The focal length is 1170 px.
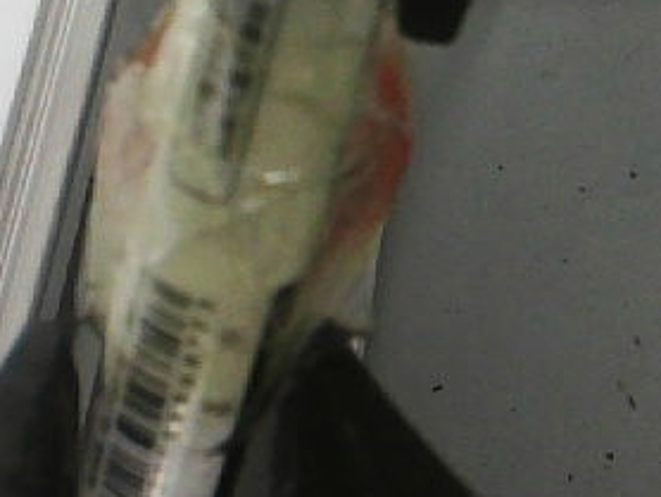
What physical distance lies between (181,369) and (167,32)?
2.8cm

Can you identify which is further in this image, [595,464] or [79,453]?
[595,464]

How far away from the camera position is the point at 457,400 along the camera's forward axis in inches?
43.51

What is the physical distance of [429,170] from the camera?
117.2 cm

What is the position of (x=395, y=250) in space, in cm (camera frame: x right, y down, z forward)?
(6.2, 0.1, 115.9)

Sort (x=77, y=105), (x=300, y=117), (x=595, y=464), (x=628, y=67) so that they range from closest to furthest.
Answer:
(x=300, y=117) → (x=77, y=105) → (x=595, y=464) → (x=628, y=67)

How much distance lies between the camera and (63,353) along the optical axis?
10.4 cm

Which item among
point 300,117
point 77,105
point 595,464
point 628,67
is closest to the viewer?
point 300,117

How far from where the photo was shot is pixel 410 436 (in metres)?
0.095

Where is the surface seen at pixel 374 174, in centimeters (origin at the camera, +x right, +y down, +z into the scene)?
(0.4, -0.6, 10.1)

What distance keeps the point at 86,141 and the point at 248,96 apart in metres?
0.224

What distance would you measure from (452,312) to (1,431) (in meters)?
1.049

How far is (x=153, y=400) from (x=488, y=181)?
3.511 feet

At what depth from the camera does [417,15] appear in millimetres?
91

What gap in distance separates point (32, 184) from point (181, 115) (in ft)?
0.675

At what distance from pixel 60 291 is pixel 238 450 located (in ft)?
0.669

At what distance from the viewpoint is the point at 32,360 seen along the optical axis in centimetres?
10.2

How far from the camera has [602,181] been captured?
1127 millimetres

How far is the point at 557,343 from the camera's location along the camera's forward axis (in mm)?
1098

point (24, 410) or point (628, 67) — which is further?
point (628, 67)

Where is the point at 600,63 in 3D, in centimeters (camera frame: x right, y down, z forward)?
(25.8, -18.0, 115.7)

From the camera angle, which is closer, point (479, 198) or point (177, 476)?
point (177, 476)

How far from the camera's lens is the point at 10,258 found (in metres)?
0.280
